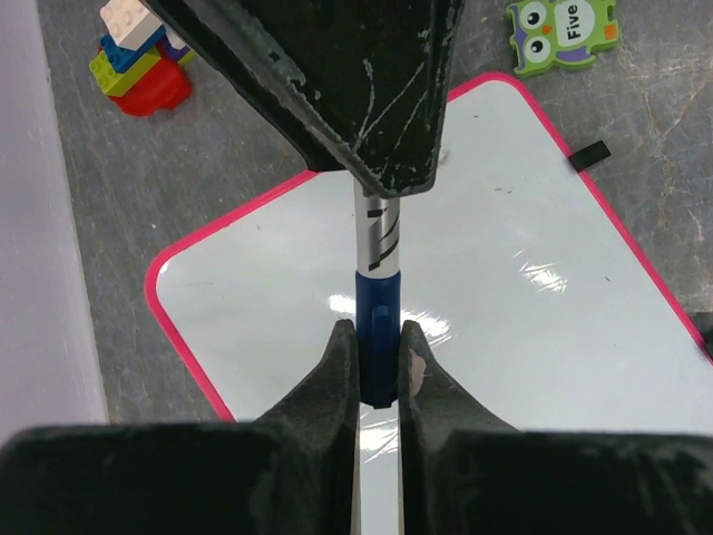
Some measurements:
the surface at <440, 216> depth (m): 0.30
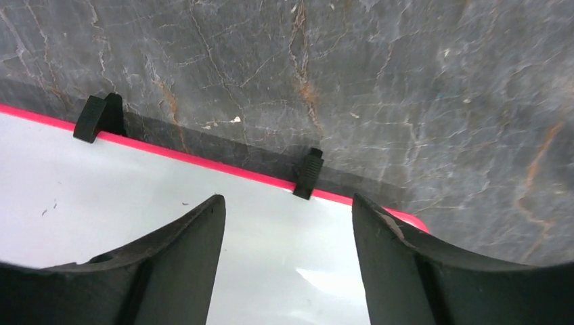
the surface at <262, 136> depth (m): 0.22
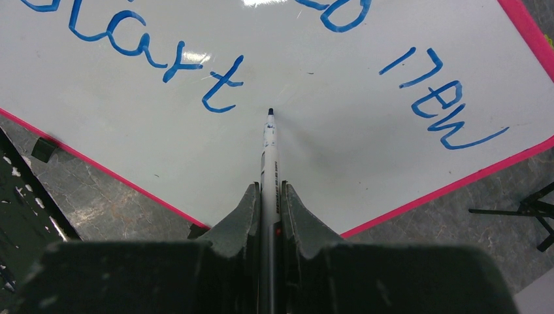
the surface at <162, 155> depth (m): 0.22
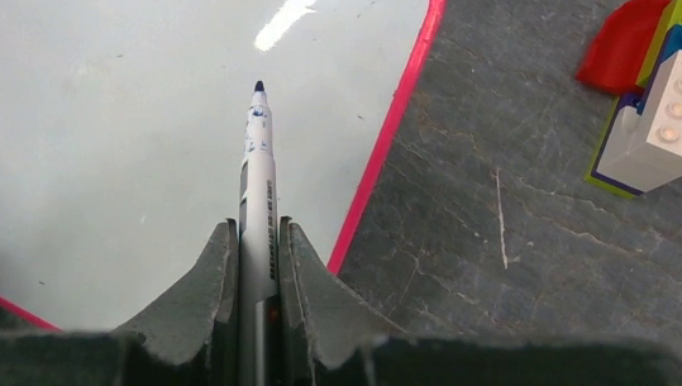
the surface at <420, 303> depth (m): 0.37
